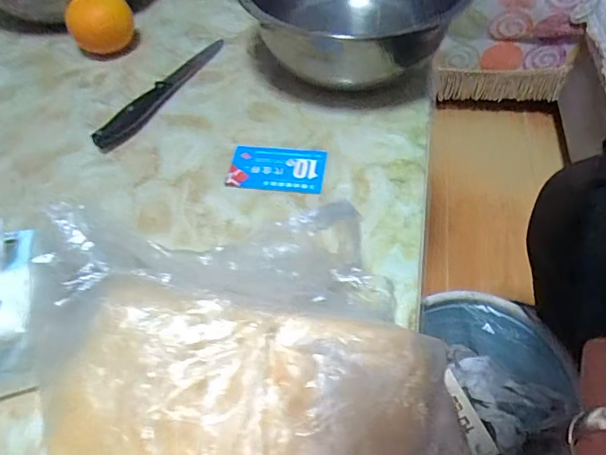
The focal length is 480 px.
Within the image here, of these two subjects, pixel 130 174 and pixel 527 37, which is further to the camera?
pixel 527 37

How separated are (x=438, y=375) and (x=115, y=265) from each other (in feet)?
0.686

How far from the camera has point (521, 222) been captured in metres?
1.044

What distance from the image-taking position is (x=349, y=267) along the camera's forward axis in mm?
312

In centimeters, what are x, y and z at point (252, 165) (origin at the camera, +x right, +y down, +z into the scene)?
(-4.8, -5.9, 45.4)

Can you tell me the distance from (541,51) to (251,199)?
3.126 feet

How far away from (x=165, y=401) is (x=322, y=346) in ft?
0.309

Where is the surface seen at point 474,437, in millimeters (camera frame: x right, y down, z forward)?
(204, 251, 569)

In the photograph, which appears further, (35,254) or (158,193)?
(158,193)

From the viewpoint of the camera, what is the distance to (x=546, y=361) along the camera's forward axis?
57.1 centimetres

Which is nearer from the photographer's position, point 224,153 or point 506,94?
point 224,153

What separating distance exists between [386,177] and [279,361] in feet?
0.723

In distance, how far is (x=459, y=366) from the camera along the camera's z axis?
23.80 inches

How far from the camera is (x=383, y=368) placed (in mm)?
262

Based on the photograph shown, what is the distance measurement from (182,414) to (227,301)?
0.222ft

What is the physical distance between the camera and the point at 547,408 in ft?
1.839

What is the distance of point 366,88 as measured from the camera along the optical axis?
20.06 inches

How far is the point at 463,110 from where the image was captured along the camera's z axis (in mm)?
1212

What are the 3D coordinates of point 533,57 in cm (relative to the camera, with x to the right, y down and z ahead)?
(52.8, -38.8, 109.2)

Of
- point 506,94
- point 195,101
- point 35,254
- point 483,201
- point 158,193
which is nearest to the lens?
point 35,254

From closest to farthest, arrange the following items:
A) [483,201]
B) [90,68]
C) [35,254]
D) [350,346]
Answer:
1. [350,346]
2. [35,254]
3. [90,68]
4. [483,201]

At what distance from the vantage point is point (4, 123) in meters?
0.517

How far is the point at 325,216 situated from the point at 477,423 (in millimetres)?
416
